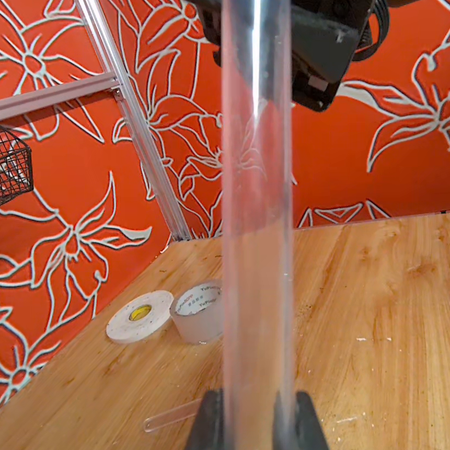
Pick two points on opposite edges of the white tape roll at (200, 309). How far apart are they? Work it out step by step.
Physical size: about 8.6 cm
Edge pixels: (195, 285), (199, 342)
Size in pixels = sqrt((199 - 195)^2 + (342 - 285)^2) = 57 px
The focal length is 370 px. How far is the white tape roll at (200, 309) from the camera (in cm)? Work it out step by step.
Distance from the camera = focal length * physical size / size in pixels = 370 * 8.6 / 57 = 55.8 cm
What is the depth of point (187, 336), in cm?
55.3
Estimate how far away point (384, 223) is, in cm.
68.2
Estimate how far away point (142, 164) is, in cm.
93.2
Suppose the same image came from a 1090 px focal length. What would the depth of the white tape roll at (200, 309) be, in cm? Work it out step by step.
Distance from the camera = focal length * physical size / size in pixels = 1090 * 8.6 / 57 = 164.5 cm
